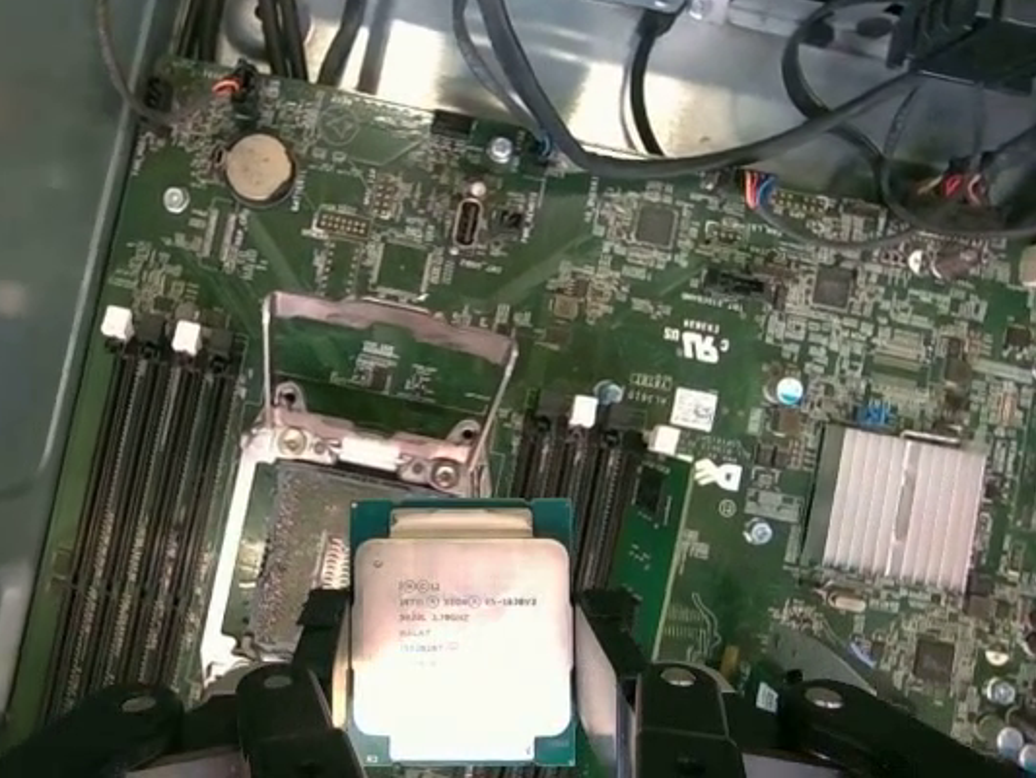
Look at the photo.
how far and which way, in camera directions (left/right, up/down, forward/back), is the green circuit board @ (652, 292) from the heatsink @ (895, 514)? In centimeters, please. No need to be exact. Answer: 7 left, 7 up and 1 forward
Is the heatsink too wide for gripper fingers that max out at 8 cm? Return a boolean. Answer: False
